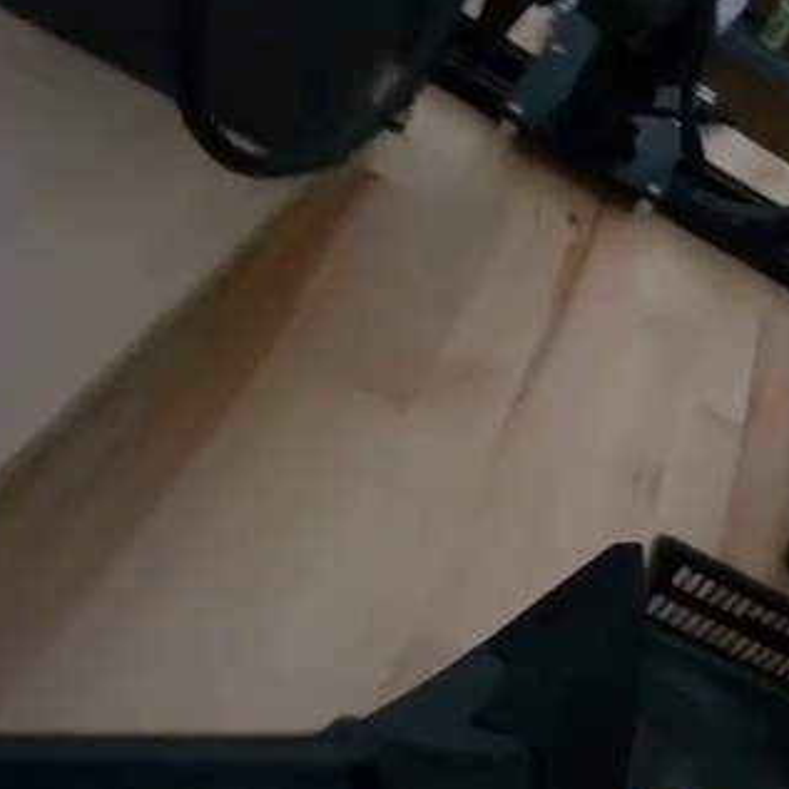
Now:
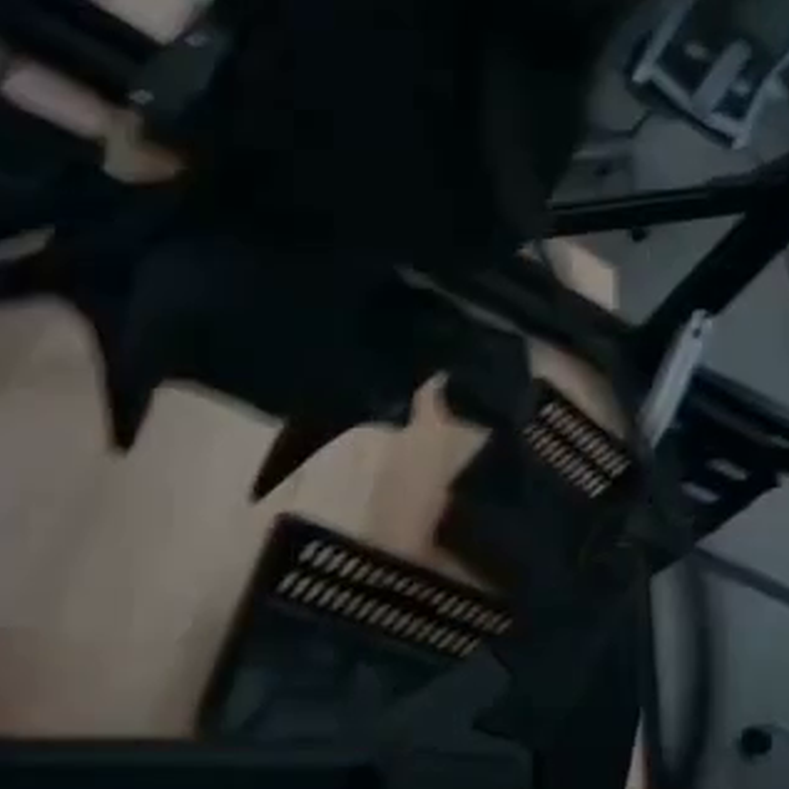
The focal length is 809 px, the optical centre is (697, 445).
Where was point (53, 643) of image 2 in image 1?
[456, 654]
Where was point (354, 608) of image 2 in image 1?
[717, 637]
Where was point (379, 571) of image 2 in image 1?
[746, 602]
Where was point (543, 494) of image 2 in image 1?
out of view
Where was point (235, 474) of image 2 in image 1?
[601, 485]
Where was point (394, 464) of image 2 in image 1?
[743, 478]
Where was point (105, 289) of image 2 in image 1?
moved
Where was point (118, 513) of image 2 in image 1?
[504, 524]
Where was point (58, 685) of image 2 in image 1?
hidden
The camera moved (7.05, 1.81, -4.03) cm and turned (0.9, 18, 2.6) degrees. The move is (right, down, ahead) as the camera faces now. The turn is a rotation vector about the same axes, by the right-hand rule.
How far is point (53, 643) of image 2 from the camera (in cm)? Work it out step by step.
In image 1: (456, 654)
Lens distortion: too large to triangulate
Depth by eye ≈ 33.2 cm
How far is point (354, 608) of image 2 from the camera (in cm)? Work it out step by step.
In image 1: (717, 637)
Lens distortion: small
Without the rotation = (717, 637) rotated by (-0.9, -18, -2.6) degrees = (465, 664)
Disparity in x = 465 - 354 = 111 px
Pixels from centre = 465 - 697 = -232 px
Depth = (focal length × move right - pixels from centre × move ahead) / disparity = (809 × 7.05 - (-232) × (-4.03)) / 111 = (5703.45 - 934.96) / 111 = 4768.49 / 111 = 43.0 cm
